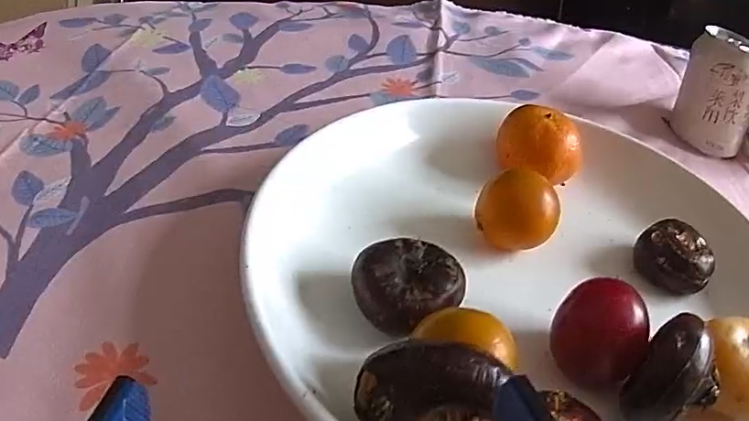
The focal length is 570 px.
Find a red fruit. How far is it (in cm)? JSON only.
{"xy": [600, 327], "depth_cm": 17.5}
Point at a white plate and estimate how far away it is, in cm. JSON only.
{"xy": [407, 166], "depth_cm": 28.6}
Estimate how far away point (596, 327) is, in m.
0.176
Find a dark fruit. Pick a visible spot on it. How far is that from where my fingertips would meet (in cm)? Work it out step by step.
Where the fingertips would meet: pixel (318, 388), depth: about 13.1 cm
Dark fruit: pixel (407, 281), depth: about 20.0 cm
Ahead = object depth - fingertip depth = 20.0 - 13.1 = 6.9 cm
Right of the fingertips: about 3.1 cm
Down from the fingertips: about -2.1 cm
Total distance = sqrt(ahead^2 + right^2 + down^2) = sqrt(6.9^2 + 3.1^2 + (-2.1)^2) = 7.9 cm
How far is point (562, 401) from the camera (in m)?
0.160
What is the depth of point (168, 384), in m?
0.194
